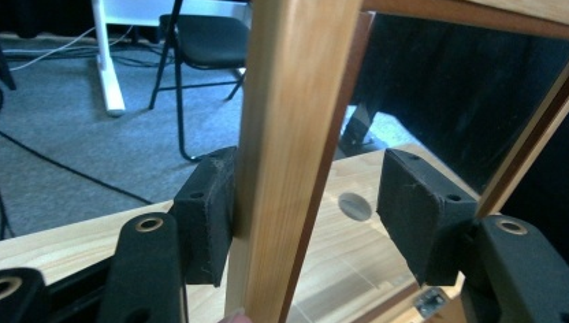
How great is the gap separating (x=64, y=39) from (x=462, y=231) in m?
1.99

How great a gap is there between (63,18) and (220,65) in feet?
3.63

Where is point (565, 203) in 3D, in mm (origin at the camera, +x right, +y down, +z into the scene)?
(832, 124, 877)

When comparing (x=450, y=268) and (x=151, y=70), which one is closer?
(x=450, y=268)

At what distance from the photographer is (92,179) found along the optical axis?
3.315 feet

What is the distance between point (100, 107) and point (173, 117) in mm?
298

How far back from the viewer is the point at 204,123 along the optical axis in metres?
1.36

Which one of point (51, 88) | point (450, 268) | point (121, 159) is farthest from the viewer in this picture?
point (51, 88)

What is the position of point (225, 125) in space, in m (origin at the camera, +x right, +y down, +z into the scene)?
(-0.281, -0.171, 1.399)

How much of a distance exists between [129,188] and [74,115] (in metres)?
0.45

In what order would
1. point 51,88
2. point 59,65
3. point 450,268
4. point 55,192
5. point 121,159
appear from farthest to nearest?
point 59,65
point 51,88
point 121,159
point 55,192
point 450,268

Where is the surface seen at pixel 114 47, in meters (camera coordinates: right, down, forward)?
(-0.943, -0.633, 1.628)

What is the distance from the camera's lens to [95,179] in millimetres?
1012

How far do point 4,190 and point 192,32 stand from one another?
78.0 centimetres

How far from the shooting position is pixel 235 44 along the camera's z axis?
106.8cm

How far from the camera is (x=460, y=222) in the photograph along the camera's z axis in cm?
7.4

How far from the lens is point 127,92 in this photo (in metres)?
1.39

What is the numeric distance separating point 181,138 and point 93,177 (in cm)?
32.3

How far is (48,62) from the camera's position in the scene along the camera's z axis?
54.60 inches

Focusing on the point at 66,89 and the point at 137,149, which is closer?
the point at 137,149

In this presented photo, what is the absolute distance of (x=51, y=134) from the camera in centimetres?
110.0

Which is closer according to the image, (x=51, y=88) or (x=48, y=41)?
(x=51, y=88)

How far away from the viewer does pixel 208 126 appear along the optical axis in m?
1.36
